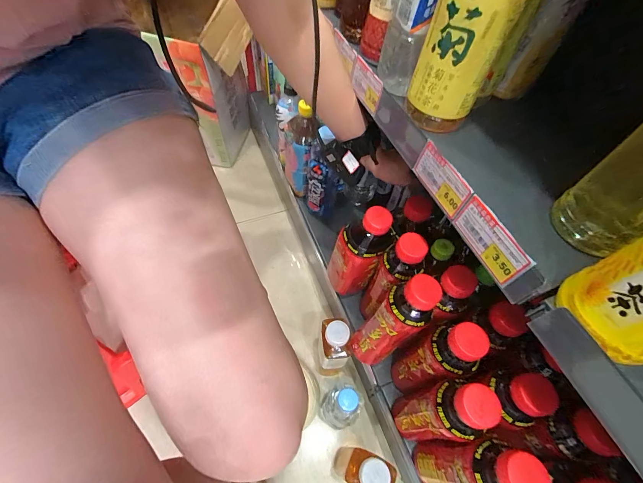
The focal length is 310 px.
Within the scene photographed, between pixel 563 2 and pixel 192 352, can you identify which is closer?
pixel 192 352

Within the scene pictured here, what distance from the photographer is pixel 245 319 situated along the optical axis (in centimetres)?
21.8

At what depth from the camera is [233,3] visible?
716 mm

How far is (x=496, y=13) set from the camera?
23.9 centimetres

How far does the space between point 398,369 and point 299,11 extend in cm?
49.1

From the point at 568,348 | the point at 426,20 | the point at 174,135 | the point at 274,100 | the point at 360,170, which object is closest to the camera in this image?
the point at 568,348

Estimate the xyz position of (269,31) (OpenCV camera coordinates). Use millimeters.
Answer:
(-52, -211, 308)

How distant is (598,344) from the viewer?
196 mm

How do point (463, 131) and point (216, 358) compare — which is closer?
point (216, 358)

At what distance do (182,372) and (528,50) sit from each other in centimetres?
44.8

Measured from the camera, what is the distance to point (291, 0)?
0.941 ft

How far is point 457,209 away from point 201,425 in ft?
0.86

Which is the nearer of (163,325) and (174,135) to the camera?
(163,325)

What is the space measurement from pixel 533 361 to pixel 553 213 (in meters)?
0.19

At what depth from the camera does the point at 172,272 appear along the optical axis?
211 mm

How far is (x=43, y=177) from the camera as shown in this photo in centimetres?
23.5

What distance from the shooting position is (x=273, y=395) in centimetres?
21.1

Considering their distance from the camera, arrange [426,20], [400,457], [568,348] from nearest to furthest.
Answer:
[568,348]
[426,20]
[400,457]

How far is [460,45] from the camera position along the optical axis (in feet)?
0.86

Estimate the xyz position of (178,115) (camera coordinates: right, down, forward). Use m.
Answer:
(-0.131, -0.116, 0.281)

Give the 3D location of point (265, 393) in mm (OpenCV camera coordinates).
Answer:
(-38, 102, 207)

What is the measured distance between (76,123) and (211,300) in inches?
6.70

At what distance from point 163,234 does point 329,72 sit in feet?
0.88
